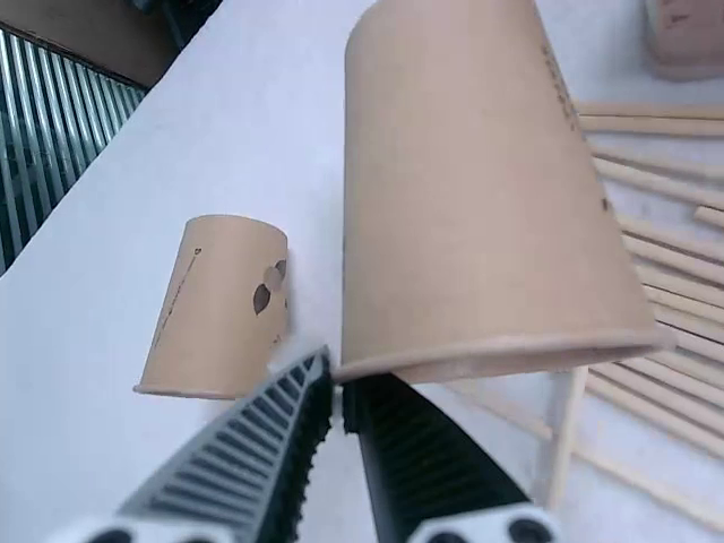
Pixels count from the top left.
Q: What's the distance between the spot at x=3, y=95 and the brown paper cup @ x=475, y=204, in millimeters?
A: 849
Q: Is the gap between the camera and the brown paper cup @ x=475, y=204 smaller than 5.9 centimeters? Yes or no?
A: no
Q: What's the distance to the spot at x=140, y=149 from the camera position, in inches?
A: 14.7
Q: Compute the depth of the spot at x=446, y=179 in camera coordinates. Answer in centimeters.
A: 10.3
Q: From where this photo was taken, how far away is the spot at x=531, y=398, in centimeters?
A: 20.2
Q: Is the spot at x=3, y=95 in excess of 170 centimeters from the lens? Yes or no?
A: no
